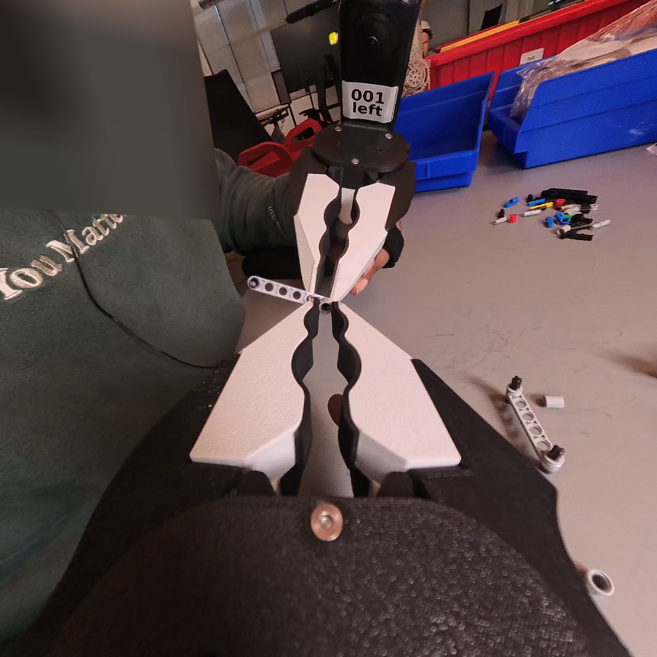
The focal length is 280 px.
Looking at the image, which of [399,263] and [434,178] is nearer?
[399,263]

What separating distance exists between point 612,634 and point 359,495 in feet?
0.418

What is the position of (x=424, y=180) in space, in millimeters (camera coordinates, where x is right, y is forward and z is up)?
(150, 429, 231)

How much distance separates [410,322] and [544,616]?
0.705 feet

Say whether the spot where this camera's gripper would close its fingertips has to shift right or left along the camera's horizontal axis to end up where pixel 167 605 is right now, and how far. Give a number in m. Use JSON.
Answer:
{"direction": "left", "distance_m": 0.024}

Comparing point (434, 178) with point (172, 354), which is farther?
point (434, 178)

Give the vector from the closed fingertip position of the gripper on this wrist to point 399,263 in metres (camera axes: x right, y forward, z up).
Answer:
(0.082, 0.165, 0.060)

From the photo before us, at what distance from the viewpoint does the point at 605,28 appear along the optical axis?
41.2 centimetres

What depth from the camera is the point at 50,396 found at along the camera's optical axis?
0.157 metres

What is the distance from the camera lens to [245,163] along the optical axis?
0.874 m

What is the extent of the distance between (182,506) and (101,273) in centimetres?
20.8

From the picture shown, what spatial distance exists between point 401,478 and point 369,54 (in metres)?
0.229

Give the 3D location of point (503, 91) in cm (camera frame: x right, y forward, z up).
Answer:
(31.1, 48.8, 41.9)

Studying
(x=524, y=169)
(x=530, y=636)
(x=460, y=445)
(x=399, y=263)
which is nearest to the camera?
(x=530, y=636)

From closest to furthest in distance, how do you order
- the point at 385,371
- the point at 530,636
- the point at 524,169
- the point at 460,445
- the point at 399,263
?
the point at 530,636 → the point at 460,445 → the point at 385,371 → the point at 399,263 → the point at 524,169

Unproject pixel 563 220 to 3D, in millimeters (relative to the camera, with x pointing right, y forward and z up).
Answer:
(244, 287, 112)

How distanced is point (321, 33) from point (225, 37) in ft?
6.076

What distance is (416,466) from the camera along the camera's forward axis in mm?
63

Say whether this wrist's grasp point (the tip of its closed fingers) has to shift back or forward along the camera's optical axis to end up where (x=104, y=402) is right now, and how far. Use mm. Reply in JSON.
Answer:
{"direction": "forward", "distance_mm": 25}

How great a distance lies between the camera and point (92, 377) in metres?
0.176

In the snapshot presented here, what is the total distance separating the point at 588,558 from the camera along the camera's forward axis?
0.381ft

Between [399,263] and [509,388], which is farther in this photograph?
[399,263]

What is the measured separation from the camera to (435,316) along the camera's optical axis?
0.242m

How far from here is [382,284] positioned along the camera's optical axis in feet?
0.980

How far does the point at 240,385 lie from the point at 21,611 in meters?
0.216

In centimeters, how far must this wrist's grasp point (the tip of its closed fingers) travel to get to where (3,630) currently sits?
25.6

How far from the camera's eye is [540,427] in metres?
0.147
